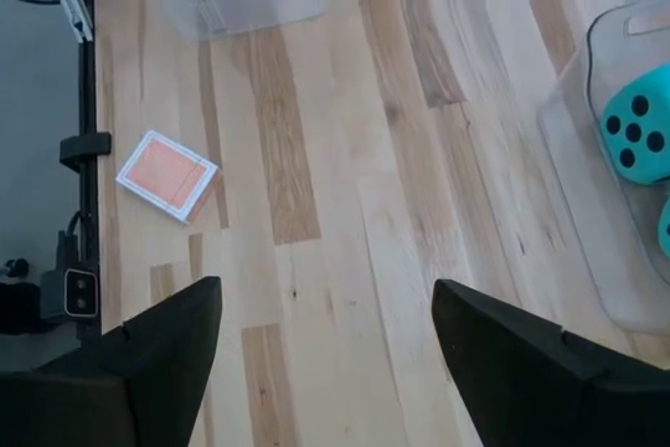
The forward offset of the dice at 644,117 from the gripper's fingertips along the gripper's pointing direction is 242 millimeters.
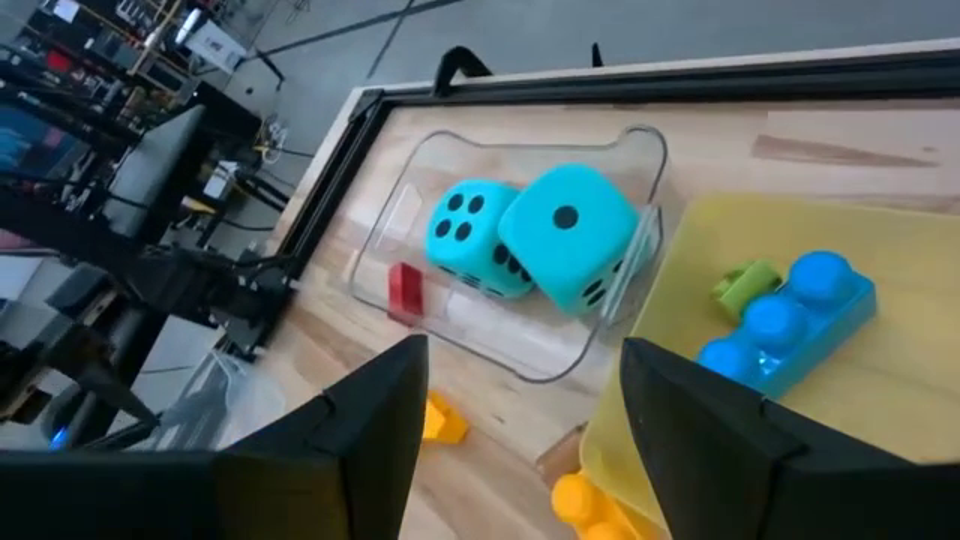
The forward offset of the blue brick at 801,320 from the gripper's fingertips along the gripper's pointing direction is 128 millimeters.
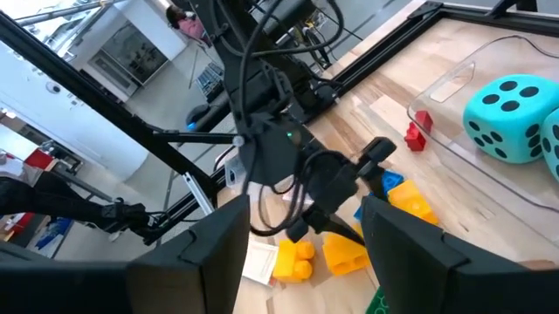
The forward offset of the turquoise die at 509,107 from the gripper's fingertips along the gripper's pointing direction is 234 millimeters.
